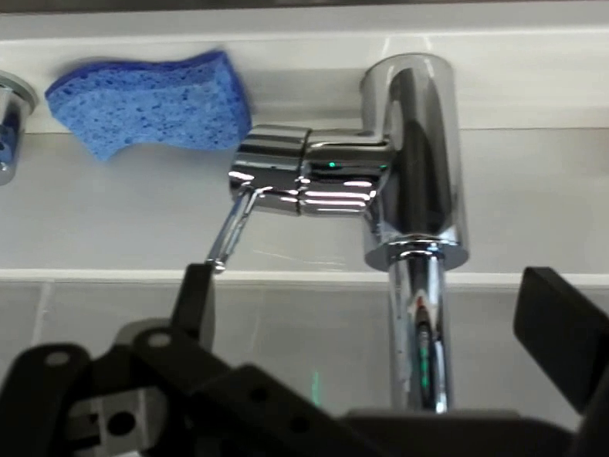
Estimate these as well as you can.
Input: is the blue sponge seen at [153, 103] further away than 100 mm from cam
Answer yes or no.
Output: Yes
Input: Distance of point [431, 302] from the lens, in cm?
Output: 28.0 cm
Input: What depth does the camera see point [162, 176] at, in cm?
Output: 37.0 cm
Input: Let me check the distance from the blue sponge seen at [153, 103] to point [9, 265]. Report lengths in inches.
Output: 5.5 in
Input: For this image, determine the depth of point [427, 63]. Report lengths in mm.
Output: 320 mm
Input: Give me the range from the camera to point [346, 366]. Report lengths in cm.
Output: 33.9 cm
